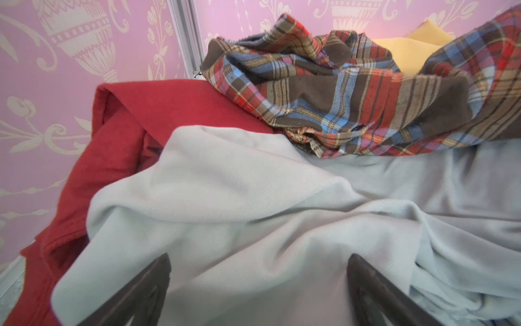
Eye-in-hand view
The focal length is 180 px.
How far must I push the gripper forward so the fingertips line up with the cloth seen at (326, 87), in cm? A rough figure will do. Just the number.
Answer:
11
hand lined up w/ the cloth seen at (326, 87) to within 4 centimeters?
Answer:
Nope.
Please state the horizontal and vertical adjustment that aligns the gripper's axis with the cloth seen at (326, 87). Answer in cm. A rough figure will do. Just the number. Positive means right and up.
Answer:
(6, 7)
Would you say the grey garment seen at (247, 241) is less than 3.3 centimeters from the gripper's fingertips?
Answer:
Yep.
